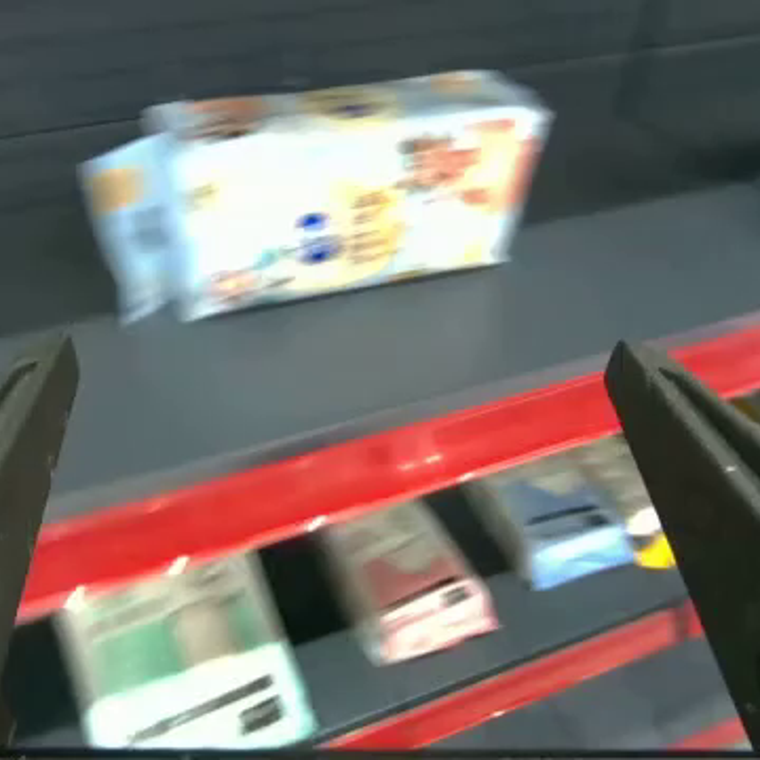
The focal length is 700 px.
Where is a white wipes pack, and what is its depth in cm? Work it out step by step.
Location: (328, 191)
Edges: (306, 92), (343, 291)
Span in the image = √((343 - 306)² + (291 - 92)²) = 202 px
Physical span ≈ 11.5 cm
Distance from the camera = focal length × physical span / span in the image = 700 × 11.5 / 202 = 39.9 cm
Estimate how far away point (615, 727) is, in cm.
98.8
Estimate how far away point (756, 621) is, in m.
0.091
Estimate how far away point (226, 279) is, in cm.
40.1
